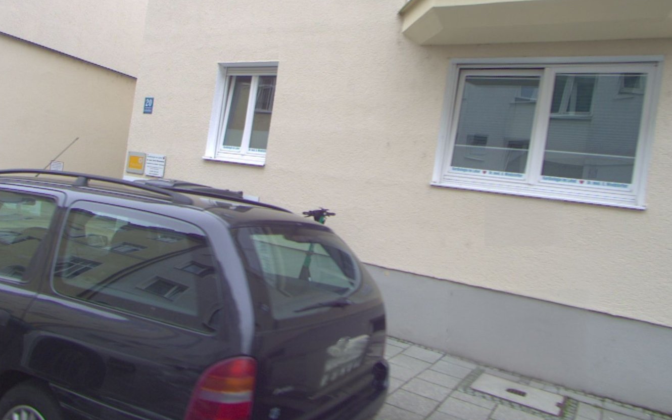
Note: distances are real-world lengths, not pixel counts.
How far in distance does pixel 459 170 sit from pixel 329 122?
1.68m

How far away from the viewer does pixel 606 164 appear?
194 inches

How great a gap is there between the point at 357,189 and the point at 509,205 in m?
1.71

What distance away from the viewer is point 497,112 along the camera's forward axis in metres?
5.52

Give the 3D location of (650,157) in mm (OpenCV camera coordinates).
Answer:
(2906, -466, 4747)

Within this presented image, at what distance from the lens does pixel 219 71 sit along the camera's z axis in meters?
7.11

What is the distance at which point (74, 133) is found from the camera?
1256 centimetres

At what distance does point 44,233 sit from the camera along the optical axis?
111 inches

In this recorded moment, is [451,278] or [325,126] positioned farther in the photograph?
[325,126]

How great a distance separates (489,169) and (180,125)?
4529mm

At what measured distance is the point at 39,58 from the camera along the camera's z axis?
11635 mm

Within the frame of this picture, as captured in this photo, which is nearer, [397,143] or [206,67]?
[397,143]

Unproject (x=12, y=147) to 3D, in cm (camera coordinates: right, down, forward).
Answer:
(-760, -141, 1135)

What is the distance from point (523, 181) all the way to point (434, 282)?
1376 millimetres

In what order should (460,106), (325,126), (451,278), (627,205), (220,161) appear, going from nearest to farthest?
(627,205)
(451,278)
(460,106)
(325,126)
(220,161)

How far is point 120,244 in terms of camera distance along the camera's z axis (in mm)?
3315

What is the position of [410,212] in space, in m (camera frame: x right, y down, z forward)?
(0.83, 0.02, 5.63)

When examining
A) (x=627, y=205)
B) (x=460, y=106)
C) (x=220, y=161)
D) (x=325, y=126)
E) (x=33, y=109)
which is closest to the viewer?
(x=627, y=205)

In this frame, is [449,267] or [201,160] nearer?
[449,267]

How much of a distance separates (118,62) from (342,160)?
1624cm

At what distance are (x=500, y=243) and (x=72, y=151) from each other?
11.4 meters

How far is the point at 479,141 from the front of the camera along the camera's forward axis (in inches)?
220

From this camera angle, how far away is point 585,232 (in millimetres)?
4825
